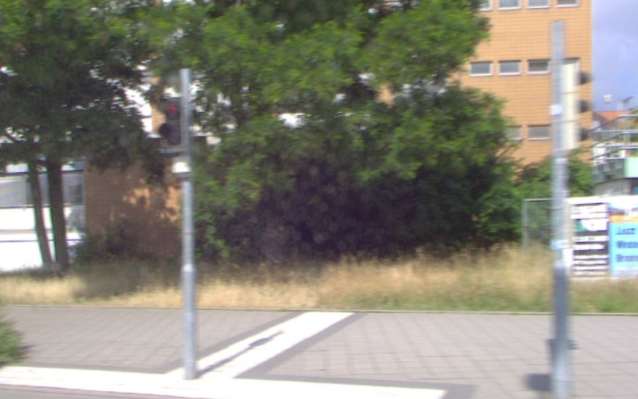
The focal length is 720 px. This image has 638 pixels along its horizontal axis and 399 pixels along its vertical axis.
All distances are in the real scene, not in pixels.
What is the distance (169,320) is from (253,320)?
168cm

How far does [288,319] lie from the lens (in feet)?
42.3

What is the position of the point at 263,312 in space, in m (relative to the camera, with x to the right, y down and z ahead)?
(-1.09, 2.11, 13.75)

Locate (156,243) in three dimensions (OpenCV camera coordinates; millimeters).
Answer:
(-6975, 1823, 30201)

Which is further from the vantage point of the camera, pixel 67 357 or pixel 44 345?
pixel 44 345

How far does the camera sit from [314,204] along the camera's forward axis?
27.5 meters

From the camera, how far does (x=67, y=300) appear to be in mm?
16322

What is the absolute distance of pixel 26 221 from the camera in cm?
3091

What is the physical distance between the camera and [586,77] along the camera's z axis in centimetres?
739

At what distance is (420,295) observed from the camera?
14.0 meters

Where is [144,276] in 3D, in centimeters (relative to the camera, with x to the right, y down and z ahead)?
(-448, 190, 1810)

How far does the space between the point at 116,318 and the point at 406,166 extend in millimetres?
7238

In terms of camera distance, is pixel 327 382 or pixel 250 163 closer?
pixel 327 382

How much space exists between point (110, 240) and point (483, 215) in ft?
51.4

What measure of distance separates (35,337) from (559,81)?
8830 mm

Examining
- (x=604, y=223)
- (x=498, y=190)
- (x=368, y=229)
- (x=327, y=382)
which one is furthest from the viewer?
(x=368, y=229)

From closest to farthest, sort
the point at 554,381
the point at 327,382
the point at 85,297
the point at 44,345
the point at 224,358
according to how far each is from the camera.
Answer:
1. the point at 554,381
2. the point at 327,382
3. the point at 224,358
4. the point at 44,345
5. the point at 85,297

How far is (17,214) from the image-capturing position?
102ft

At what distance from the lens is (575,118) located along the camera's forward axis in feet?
24.1

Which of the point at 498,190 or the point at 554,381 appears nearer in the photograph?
the point at 554,381

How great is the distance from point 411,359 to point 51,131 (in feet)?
30.4

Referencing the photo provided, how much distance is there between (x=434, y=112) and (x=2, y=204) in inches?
855

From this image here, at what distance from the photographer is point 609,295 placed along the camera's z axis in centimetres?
1290
